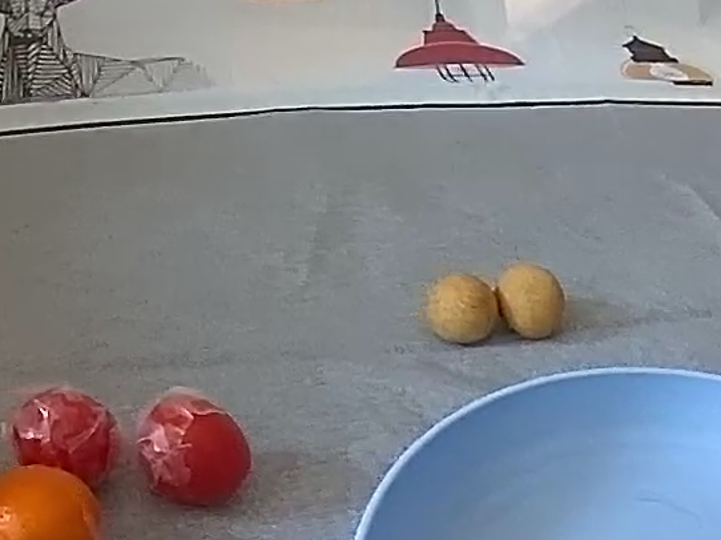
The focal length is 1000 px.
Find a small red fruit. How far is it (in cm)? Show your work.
Position in the image: (193, 450)
Opposite edges: (141, 418), (242, 485)
Size in pixels = sqrt((242 - 141)^2 + (485 - 418)^2) = 121 px
Physical size ≈ 3.5 cm
Depth = focal length * physical size / size in pixels = 1000 * 3.5 / 121 = 28.9 cm
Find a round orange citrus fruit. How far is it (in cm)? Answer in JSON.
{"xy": [37, 522], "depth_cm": 23.8}
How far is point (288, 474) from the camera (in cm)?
30.3
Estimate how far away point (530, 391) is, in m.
0.292
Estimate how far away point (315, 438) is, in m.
0.316
